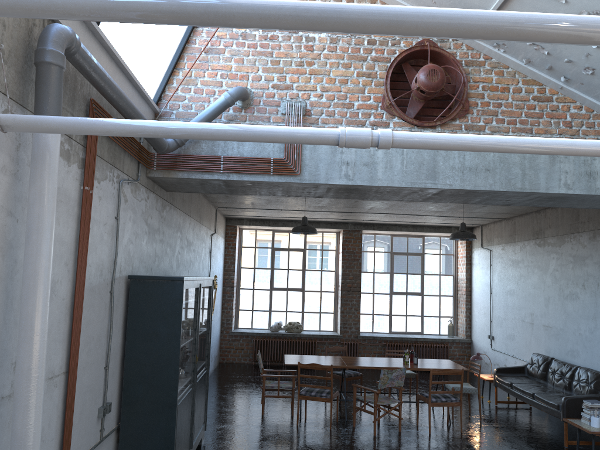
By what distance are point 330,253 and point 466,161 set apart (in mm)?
9186

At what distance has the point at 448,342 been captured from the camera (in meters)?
14.2

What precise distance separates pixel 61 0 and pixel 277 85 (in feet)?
15.9

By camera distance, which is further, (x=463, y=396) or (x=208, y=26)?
(x=463, y=396)

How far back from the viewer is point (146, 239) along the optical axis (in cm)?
610

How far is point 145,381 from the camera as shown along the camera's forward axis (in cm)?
522

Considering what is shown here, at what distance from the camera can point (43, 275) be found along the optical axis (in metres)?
2.93

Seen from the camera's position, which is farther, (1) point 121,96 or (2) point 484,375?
(2) point 484,375

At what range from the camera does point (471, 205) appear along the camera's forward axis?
34.4 feet

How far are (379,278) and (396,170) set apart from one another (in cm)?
934

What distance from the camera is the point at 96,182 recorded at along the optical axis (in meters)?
4.41

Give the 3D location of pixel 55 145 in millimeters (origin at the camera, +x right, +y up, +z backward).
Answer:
(-1423, 462, -3023)

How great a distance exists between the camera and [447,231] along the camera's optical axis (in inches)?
566

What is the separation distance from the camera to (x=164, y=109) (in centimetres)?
615

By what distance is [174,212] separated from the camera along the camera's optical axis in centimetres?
756

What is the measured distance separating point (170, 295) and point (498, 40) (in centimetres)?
438

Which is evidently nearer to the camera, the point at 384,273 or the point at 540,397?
the point at 540,397

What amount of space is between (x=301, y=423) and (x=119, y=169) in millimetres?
5288

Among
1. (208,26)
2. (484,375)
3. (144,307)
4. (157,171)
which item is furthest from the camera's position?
(484,375)

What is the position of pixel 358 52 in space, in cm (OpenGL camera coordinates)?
(71, 209, -630)

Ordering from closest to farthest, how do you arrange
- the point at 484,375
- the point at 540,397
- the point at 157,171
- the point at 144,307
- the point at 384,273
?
the point at 144,307 → the point at 157,171 → the point at 540,397 → the point at 484,375 → the point at 384,273

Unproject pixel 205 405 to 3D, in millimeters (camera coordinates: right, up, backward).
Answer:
(-1341, -2577, -7408)

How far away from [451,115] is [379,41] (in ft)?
4.12
